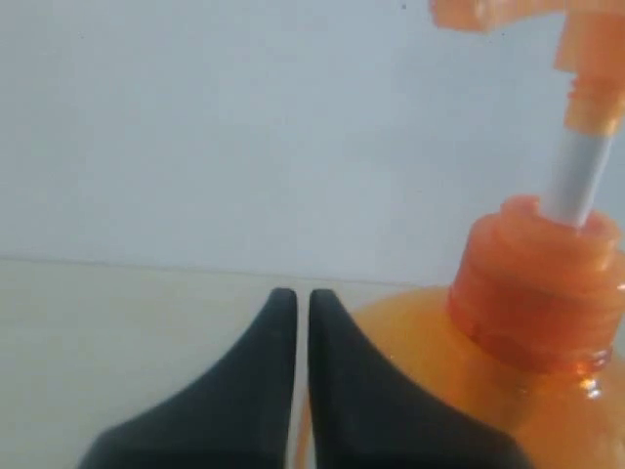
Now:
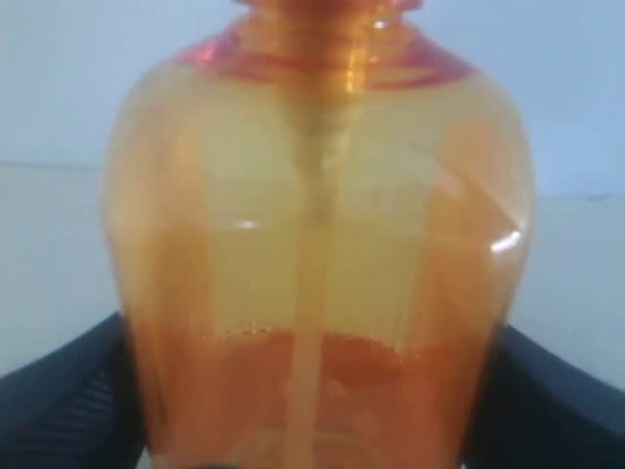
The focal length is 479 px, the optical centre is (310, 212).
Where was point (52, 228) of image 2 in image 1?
[38, 323]
